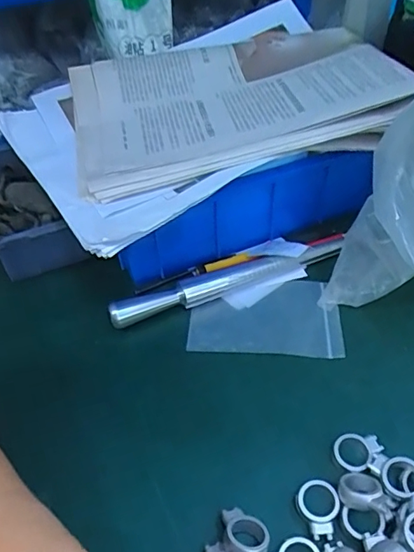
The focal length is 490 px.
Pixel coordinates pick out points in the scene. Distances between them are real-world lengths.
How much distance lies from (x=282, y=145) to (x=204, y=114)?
0.299 feet

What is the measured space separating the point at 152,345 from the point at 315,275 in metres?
0.159

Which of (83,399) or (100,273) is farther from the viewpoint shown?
(100,273)

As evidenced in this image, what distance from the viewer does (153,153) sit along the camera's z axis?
0.394 metres

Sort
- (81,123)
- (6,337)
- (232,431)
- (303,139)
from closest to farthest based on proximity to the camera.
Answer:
1. (232,431)
2. (303,139)
3. (6,337)
4. (81,123)

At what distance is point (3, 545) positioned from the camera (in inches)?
8.42

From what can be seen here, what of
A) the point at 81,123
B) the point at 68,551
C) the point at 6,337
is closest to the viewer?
the point at 68,551

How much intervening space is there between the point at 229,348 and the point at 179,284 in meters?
0.069

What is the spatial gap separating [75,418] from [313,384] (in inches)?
7.06

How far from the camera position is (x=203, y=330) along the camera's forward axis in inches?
15.86

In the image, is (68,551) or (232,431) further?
(232,431)

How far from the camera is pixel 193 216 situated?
40.0cm

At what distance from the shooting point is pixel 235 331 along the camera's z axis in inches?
15.90

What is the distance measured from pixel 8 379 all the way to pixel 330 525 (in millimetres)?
262

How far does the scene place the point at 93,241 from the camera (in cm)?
34.3

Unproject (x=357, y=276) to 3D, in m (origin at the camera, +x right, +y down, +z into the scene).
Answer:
(0.130, 0.000, 0.418)

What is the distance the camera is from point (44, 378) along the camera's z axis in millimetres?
388

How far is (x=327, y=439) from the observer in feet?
1.096

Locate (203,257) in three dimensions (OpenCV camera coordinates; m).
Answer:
(-0.003, -0.016, 0.444)

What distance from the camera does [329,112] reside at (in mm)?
380

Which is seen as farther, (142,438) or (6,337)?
(6,337)

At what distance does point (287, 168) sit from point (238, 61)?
0.473 feet

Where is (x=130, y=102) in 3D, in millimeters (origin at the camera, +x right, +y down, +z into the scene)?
(-69, -157, 456)
